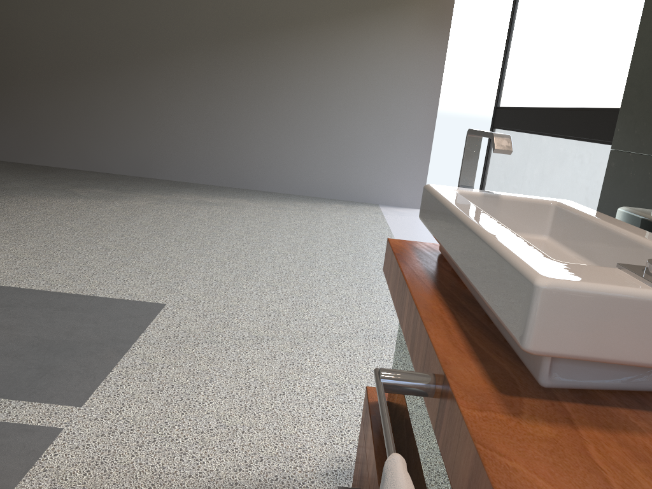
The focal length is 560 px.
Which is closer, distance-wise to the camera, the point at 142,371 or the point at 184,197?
the point at 142,371

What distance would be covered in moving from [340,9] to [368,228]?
245 cm

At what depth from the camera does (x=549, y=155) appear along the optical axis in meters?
3.72

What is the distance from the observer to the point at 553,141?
3710 millimetres

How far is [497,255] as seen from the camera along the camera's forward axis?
0.73 m

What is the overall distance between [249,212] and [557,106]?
264 cm

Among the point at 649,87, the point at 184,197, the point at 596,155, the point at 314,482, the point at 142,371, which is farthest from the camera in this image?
the point at 184,197

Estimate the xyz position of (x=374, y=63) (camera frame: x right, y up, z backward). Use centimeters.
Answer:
(51, 184, -593)

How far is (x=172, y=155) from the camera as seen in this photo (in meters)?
6.17

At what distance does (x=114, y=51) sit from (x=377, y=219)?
130 inches

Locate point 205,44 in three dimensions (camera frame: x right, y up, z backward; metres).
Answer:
(-1.26, 2.03, -5.90)

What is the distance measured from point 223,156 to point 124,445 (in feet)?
15.8

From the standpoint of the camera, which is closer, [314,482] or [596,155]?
[314,482]

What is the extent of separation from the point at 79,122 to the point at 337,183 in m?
2.87

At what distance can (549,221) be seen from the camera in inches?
49.9

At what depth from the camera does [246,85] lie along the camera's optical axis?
19.7 feet

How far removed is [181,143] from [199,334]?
4145 millimetres

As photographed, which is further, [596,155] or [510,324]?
[596,155]

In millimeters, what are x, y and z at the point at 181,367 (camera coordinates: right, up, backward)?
(-537, -478, -2104)

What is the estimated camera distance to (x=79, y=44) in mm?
5916

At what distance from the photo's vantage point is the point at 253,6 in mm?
5816

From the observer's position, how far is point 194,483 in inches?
58.6

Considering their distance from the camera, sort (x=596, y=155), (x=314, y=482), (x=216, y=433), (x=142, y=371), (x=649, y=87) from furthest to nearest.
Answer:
(x=596, y=155) → (x=142, y=371) → (x=216, y=433) → (x=314, y=482) → (x=649, y=87)
